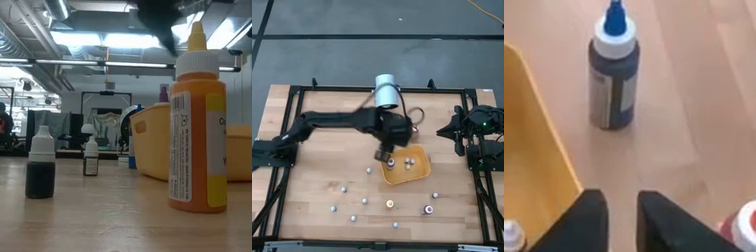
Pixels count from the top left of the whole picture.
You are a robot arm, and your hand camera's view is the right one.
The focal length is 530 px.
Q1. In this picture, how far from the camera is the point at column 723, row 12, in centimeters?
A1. The z-distance from the camera to the point at column 723, row 12 is 49.4 cm.

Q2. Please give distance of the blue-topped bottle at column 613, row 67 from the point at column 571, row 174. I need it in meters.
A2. Between the blue-topped bottle at column 613, row 67 and the point at column 571, row 174, the distance is 0.086 m.

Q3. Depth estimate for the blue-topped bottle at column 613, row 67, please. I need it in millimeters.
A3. Seen from the camera, the blue-topped bottle at column 613, row 67 lies at a depth of 355 mm.

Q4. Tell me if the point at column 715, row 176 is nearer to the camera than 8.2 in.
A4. Nope.

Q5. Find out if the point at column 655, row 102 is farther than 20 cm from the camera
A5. Yep.

